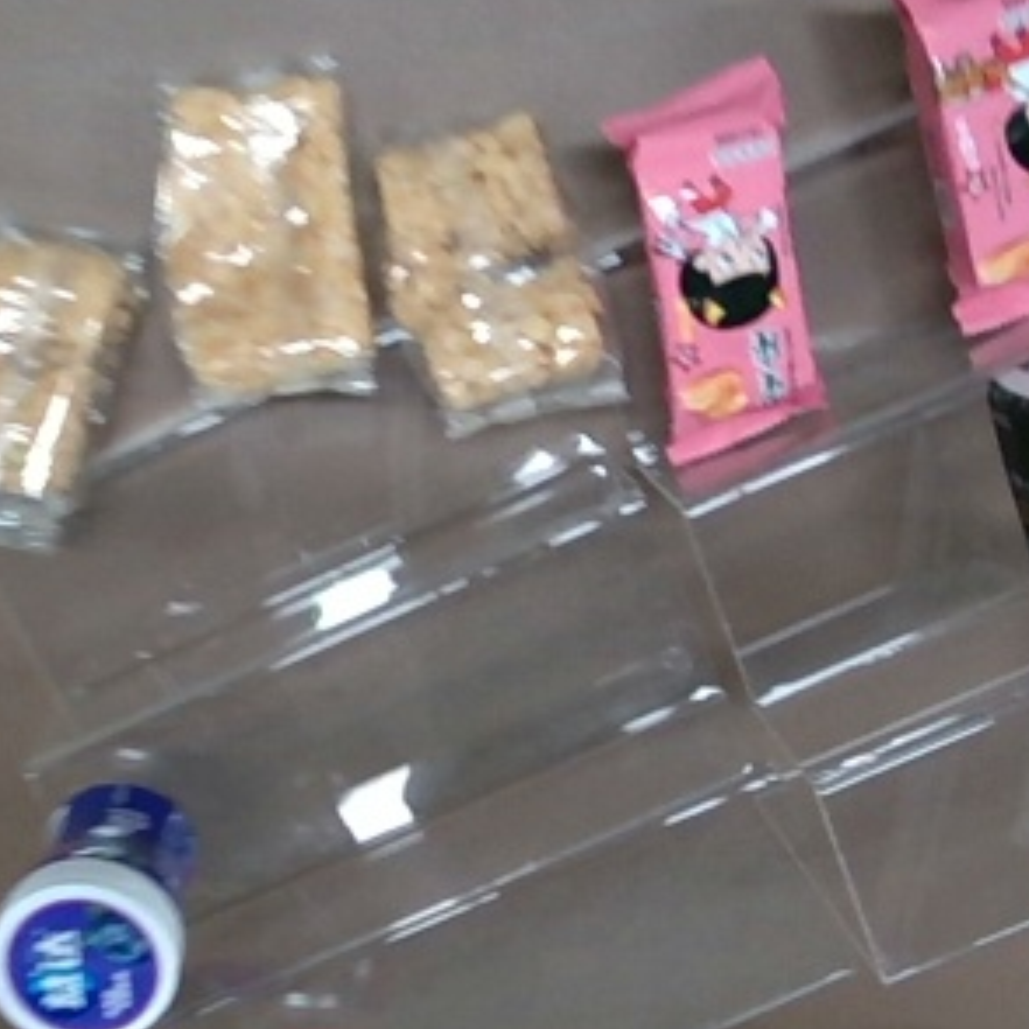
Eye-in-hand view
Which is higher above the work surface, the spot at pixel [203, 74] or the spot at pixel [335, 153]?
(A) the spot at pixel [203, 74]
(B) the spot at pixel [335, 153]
(B) the spot at pixel [335, 153]
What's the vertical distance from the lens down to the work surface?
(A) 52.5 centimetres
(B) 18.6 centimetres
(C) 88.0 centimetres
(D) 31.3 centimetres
(A) 52.5 centimetres
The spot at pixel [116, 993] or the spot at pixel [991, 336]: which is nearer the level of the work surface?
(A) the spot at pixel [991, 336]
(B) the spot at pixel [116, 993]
(A) the spot at pixel [991, 336]
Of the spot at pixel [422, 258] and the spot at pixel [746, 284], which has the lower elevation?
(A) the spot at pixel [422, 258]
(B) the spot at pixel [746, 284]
(A) the spot at pixel [422, 258]
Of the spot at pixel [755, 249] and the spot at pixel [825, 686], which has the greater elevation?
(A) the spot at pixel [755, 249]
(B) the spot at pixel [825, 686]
(A) the spot at pixel [755, 249]
